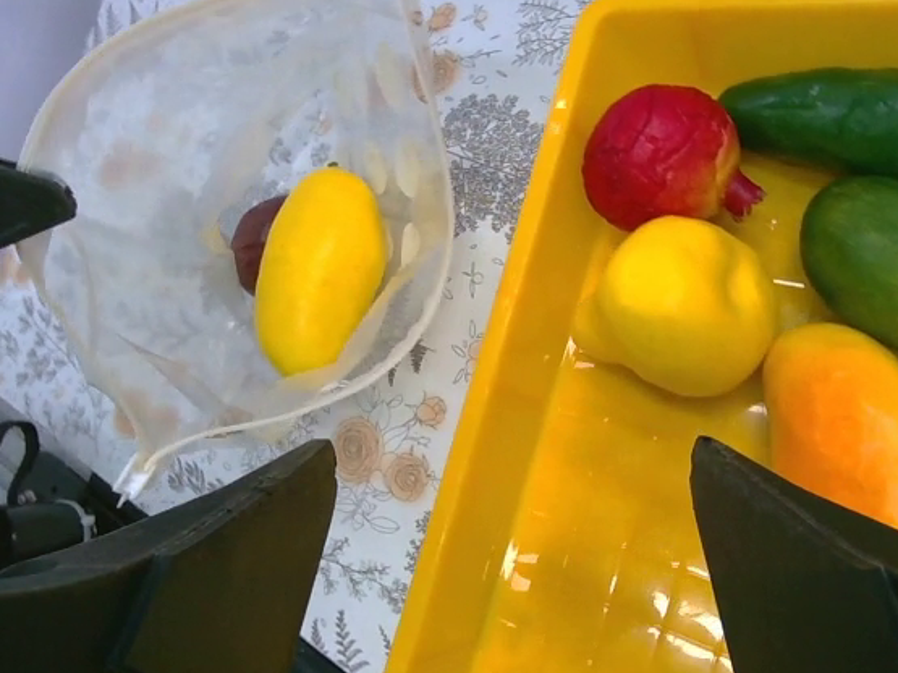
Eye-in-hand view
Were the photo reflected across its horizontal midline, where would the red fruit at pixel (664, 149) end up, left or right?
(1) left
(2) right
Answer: 2
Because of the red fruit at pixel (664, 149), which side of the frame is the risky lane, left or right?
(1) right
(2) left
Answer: 1
